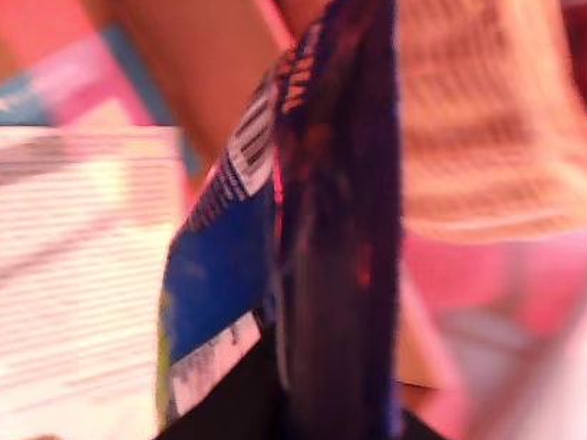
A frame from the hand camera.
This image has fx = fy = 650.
Question: Next, the distance between the surface at (452, 209) and the flat white printed paper sheet @ (60, 278). Use a full sentence.
Answer: Between the surface at (452, 209) and the flat white printed paper sheet @ (60, 278), the distance is 0.144 meters.

Question: Please determine how far apart the surface at (27, 271) and the surface at (580, 277) are. Use a full sentence.
Answer: Between the surface at (27, 271) and the surface at (580, 277), the distance is 0.399 meters.

Question: Camera-to-flat white printed paper sheet @ (60, 278) range? Use a full sentence.
Answer: The z-distance from the camera to the flat white printed paper sheet @ (60, 278) is 0.215 meters.

